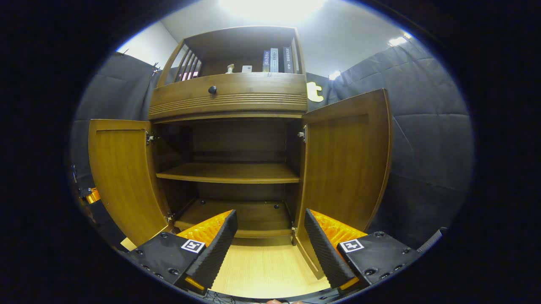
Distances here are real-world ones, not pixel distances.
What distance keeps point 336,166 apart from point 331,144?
0.052 metres

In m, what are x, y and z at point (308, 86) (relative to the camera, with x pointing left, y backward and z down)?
(-0.381, -1.174, -0.800)

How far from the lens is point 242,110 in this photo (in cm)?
36.8

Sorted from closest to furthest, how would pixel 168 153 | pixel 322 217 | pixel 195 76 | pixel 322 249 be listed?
pixel 322 249 < pixel 322 217 < pixel 168 153 < pixel 195 76

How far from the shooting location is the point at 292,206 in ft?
1.847

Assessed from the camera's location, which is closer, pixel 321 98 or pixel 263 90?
pixel 263 90

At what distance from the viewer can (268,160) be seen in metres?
0.805

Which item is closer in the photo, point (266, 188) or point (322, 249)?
point (322, 249)

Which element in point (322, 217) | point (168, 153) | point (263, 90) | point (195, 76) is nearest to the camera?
point (322, 217)

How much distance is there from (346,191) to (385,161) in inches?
3.95

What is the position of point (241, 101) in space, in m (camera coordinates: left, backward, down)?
(0.087, -0.360, -0.179)

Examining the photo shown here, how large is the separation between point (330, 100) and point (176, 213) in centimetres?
164.2

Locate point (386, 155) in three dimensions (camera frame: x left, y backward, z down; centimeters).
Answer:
(-14.0, -12.1, 0.0)

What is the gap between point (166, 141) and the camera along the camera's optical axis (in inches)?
18.91

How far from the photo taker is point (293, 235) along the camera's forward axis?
449 millimetres

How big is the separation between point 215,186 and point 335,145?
78.0cm

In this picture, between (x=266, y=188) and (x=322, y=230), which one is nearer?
(x=322, y=230)

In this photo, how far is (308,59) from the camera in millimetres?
1163

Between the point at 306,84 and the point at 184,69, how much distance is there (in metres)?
0.706

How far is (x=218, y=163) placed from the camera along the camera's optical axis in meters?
0.695

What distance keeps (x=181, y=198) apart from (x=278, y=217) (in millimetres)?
540

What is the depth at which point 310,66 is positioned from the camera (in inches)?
46.53

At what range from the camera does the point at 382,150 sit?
12.6 cm
